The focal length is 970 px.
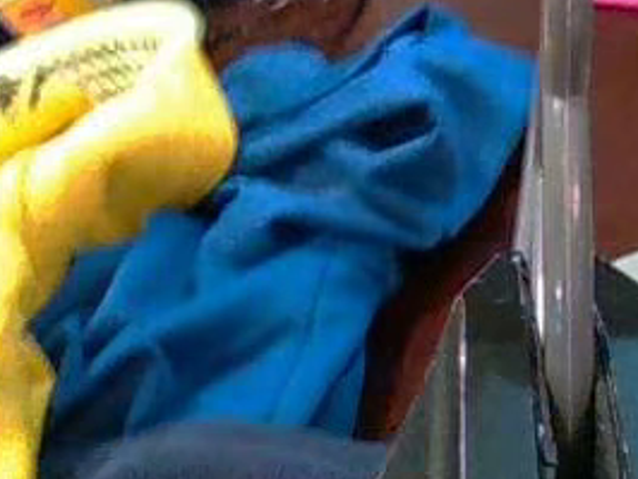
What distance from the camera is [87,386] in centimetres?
25.5

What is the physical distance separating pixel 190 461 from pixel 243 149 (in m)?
0.153

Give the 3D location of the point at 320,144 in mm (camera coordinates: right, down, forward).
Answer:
(1, -30, 317)

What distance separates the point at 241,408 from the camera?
0.857ft

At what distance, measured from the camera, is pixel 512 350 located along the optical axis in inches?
3.37

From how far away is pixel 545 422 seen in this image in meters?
0.080

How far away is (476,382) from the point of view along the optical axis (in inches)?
3.28

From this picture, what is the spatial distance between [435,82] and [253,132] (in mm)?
68

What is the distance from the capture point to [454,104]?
346 millimetres

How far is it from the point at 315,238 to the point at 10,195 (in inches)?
3.47

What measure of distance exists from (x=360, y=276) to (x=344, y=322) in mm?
17

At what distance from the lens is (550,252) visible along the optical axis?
8.8cm

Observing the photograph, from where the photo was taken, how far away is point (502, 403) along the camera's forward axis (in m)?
0.081

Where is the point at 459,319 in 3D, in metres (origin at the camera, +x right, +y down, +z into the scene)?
(0.013, 0.007, 0.092)

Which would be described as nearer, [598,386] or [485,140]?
[598,386]

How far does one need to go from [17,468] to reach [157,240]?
88 mm

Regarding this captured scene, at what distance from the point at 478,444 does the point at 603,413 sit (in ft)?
0.036

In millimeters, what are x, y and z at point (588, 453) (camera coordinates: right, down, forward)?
(22, 18, 81)

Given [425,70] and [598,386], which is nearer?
[598,386]

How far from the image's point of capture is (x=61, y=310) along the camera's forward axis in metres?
0.289
